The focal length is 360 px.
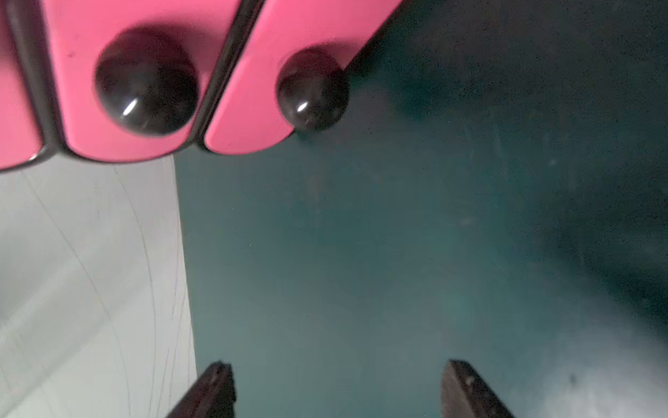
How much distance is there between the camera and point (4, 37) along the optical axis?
9.1 cm

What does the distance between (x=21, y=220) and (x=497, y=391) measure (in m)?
0.592

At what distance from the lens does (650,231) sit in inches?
3.83

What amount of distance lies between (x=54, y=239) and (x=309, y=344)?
457 millimetres

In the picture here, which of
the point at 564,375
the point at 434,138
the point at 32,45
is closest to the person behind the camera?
the point at 32,45

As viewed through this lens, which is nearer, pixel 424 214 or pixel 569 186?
pixel 569 186

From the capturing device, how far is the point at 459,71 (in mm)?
132

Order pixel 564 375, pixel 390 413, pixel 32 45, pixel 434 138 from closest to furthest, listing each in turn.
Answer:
1. pixel 32 45
2. pixel 564 375
3. pixel 434 138
4. pixel 390 413

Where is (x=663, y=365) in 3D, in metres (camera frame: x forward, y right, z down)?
(0.100, 0.086, 0.038)

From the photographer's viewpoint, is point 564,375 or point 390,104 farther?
point 390,104

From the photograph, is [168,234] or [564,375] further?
[168,234]

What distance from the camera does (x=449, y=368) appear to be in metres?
0.087

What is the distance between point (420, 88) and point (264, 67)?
0.063 metres

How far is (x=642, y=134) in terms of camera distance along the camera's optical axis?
0.095 m

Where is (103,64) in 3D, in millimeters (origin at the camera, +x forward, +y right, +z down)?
(101, -67, -39)

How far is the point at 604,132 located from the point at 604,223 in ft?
0.079

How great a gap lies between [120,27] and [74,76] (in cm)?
2.5

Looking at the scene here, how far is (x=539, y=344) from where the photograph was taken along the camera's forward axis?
12.5cm

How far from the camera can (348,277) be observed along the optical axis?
0.666 feet

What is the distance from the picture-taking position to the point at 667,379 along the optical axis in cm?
10.0

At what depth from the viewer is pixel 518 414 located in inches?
5.30

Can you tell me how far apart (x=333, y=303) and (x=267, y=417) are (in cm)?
16.8

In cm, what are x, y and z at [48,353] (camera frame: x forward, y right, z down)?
(52.2, -40.6, 18.9)
